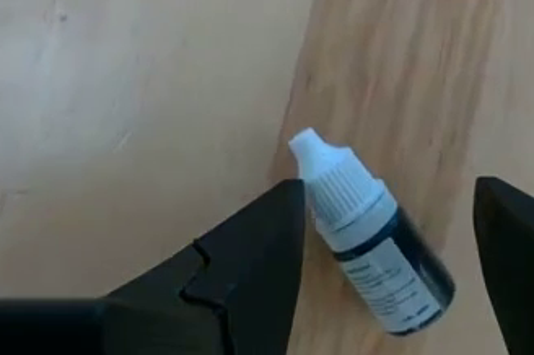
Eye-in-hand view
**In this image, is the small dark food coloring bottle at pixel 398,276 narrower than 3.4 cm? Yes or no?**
yes

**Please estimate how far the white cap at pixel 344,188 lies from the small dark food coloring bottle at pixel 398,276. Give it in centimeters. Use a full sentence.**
The white cap at pixel 344,188 and the small dark food coloring bottle at pixel 398,276 sit about 2.1 cm from each other.

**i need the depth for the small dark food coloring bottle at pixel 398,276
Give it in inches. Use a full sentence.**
The camera is separated from the small dark food coloring bottle at pixel 398,276 by 4.2 in.

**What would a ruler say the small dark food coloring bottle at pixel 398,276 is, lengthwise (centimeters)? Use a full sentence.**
In real life, the small dark food coloring bottle at pixel 398,276 is about 4.8 cm long.

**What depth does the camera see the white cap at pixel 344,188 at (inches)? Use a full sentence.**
Along the camera's viewing axis, the white cap at pixel 344,188 is 4.2 in out.

